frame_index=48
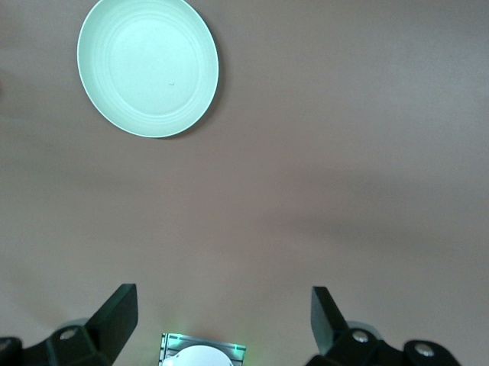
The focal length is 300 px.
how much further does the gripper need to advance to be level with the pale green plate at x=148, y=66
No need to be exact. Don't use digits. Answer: Thirty-five centimetres.
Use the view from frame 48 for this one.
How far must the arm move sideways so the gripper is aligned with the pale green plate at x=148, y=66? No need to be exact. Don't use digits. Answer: Fifteen centimetres left.
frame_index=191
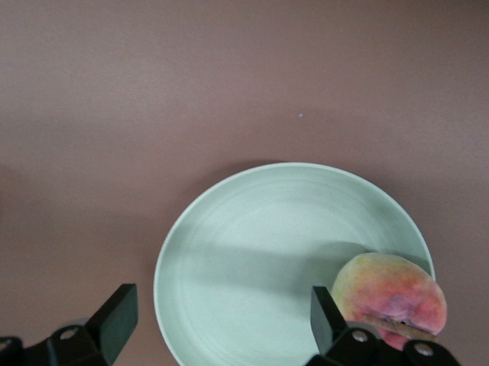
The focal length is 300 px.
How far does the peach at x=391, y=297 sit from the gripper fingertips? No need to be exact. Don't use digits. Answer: Eleven centimetres.
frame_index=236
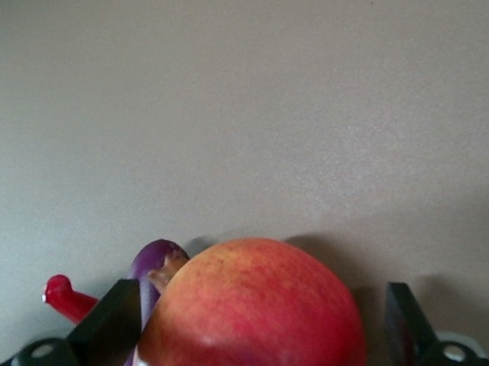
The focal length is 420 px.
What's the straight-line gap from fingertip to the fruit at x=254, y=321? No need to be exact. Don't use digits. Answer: Four centimetres.
